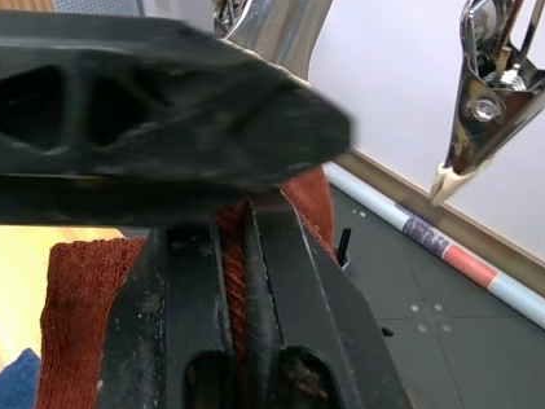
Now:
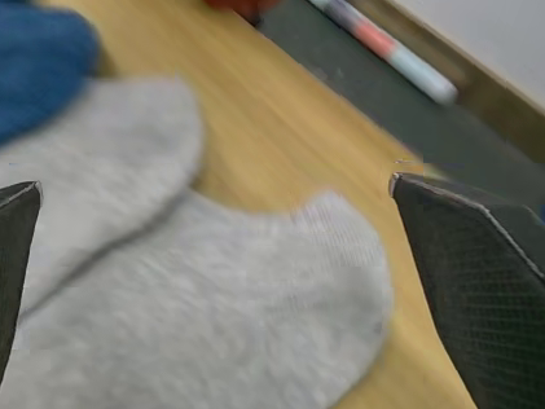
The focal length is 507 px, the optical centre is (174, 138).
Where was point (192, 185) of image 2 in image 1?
out of view
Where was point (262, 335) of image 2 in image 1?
out of view
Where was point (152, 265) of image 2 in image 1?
out of view
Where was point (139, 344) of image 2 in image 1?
out of view
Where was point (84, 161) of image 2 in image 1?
out of view
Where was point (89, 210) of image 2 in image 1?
out of view
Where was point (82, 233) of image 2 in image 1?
out of view
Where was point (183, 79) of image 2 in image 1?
out of view
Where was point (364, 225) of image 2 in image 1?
out of view
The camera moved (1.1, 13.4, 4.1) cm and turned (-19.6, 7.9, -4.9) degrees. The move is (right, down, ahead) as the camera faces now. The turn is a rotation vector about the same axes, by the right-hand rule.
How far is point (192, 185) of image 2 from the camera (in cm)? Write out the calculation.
In image 1: out of view, so can't triangulate
Depth by eye ≈ 19.7 cm
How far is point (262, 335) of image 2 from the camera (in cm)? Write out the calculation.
In image 1: out of view, so can't triangulate
Depth by eye ≈ 16.4 cm
